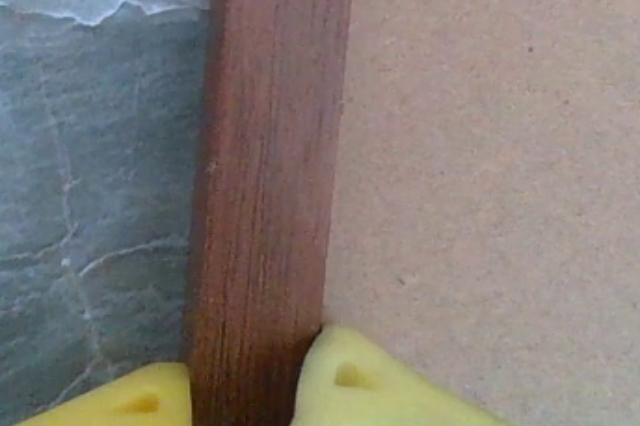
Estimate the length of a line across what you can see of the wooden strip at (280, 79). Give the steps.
True span ~ 1.7 cm
Edges: (208, 72), (341, 85)
Span in pixels = sqrt((341 - 208)**2 + (85 - 72)**2) = 134 px
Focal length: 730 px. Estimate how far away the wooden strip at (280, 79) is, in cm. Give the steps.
Depth = focal length * true span / span in pixels = 730 * 1.7 / 134 = 9.3 cm
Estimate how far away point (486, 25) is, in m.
0.10
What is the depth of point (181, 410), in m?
0.07
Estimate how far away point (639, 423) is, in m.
0.11
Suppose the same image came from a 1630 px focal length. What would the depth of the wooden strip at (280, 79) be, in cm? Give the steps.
Depth = focal length * true span / span in pixels = 1630 * 1.7 / 134 = 20.7 cm
